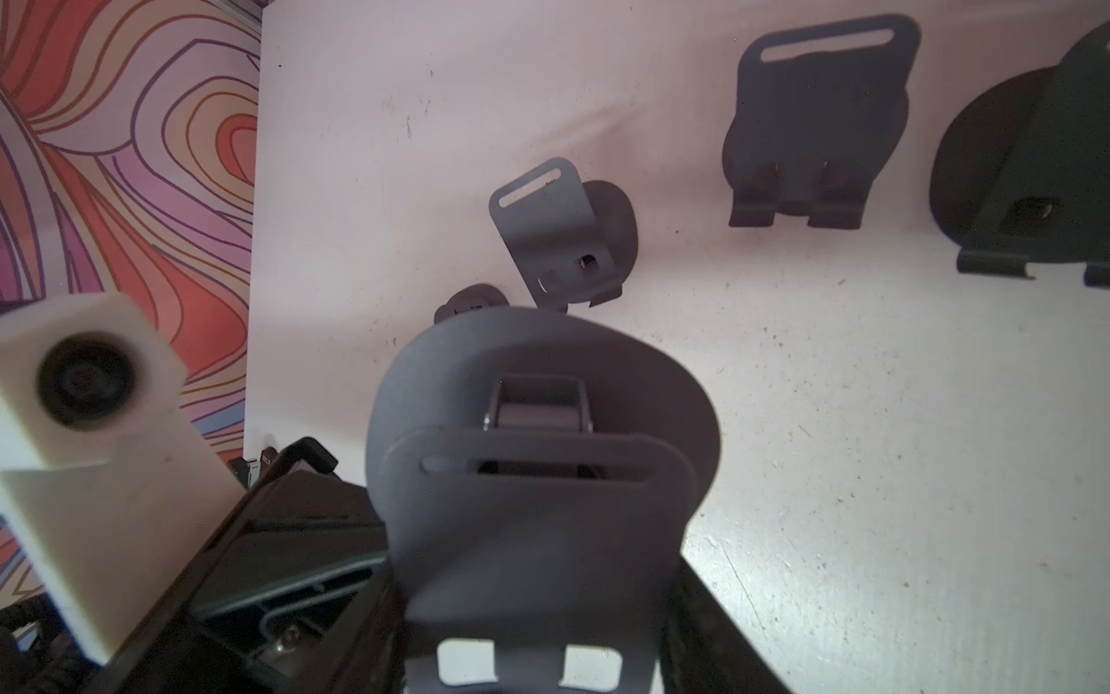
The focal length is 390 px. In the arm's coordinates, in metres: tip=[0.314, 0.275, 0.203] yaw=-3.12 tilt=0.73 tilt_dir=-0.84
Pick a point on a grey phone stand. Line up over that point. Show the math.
Grey phone stand: at (541, 510)
Going straight down, the gripper lands at: (538, 568)
Error right in the picture ≈ 0.011 m
Error up in the picture ≈ 0.020 m
Picture right, in the arm's axes = (cos(yaw), sin(yaw)) = (cos(-3.12), sin(-3.12)) = (-1.000, -0.022)
Picture up, in the arm's axes = (-sin(yaw), cos(yaw)) = (0.022, -1.000)
Move = error right · picture right + error up · picture up = 0.011 · (-1.000, -0.022) + 0.020 · (0.022, -1.000) = (-0.011, -0.020) m
New position = tip + move = (0.314, 0.275) + (-0.011, -0.020) = (0.303, 0.255) m
Distance to move = √((-0.011)² + (-0.020)²) = 0.023 m
Lined up to begin with (within 0.02 m)? 0.023 ≥ 0.02, so no
